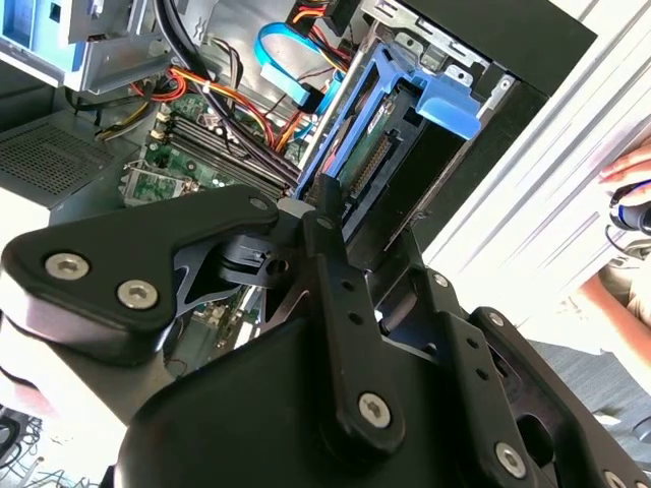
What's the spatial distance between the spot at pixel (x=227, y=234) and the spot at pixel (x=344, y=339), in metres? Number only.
0.040
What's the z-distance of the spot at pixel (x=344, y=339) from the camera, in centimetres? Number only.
7.4
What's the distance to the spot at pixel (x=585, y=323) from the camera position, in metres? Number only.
0.775
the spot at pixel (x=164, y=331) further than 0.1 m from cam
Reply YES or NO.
NO
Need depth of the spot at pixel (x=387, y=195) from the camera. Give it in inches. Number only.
5.1
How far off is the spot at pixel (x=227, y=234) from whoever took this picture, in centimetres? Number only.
9.7
